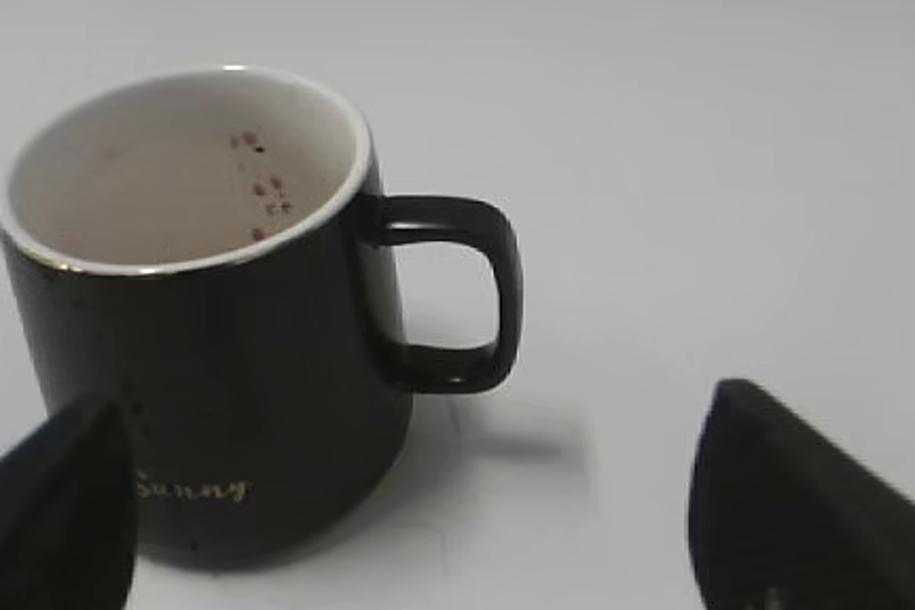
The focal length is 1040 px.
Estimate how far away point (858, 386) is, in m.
0.282
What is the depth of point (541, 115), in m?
0.392
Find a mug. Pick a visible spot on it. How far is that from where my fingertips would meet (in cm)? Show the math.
Where the fingertips would meet: at (420, 475), depth: about 12.1 cm
Mug: at (202, 231), depth: about 27.8 cm
Ahead = object depth - fingertip depth = 27.8 - 12.1 = 15.7 cm
Right of the fingertips: about -6.0 cm
Down from the fingertips: about -3.2 cm
Distance = sqrt(ahead^2 + right^2 + down^2) = sqrt(15.7^2 + (-6.0)^2 + (-3.2)^2) = 17.1 cm
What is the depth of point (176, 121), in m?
0.257
